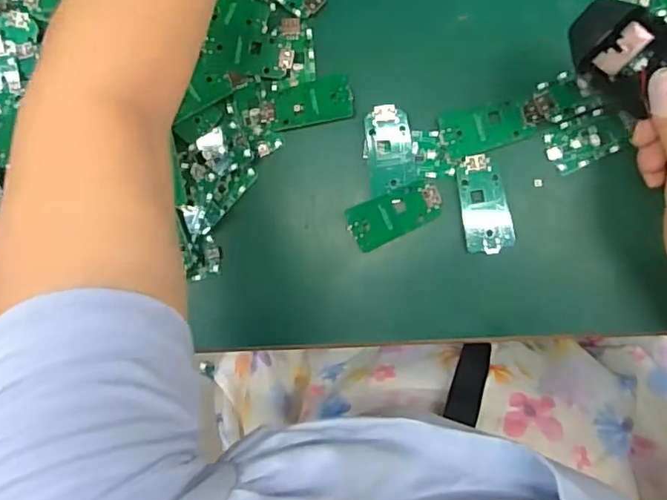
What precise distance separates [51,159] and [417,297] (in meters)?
0.246

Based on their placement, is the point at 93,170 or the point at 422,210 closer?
the point at 93,170

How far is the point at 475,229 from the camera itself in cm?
37.0

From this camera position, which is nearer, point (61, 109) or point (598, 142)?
point (61, 109)

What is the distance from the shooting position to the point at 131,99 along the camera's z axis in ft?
0.876

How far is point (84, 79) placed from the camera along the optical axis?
258mm

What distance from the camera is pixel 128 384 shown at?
7.92 inches

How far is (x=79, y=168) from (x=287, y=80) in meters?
0.178

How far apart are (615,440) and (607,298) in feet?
0.358

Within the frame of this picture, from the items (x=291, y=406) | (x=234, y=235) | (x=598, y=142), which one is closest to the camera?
(x=598, y=142)

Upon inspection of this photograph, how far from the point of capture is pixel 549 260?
373mm

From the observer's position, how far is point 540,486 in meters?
0.284

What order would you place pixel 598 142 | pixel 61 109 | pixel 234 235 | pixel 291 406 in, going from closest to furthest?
pixel 61 109 < pixel 598 142 < pixel 234 235 < pixel 291 406

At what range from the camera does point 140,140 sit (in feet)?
0.889

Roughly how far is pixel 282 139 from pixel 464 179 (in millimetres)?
128

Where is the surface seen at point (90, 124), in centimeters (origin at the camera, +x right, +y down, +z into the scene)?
(-11.0, -5.8, 25.8)

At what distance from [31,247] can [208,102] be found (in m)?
0.185

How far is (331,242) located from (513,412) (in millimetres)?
170

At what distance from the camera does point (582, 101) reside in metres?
0.360

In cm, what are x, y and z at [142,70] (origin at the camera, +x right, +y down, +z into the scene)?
(-9.2, -8.7, 27.0)

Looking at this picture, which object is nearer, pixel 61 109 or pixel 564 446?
pixel 61 109

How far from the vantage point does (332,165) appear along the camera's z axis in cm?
38.6

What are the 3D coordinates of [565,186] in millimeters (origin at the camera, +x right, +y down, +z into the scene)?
(152, -42, 365)
